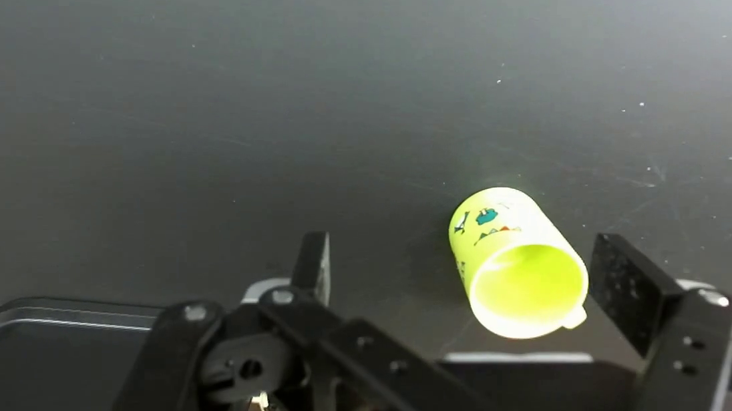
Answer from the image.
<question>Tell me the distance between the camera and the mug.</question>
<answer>~368 millimetres.</answer>
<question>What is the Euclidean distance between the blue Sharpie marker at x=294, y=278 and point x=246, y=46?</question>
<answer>Not found.</answer>
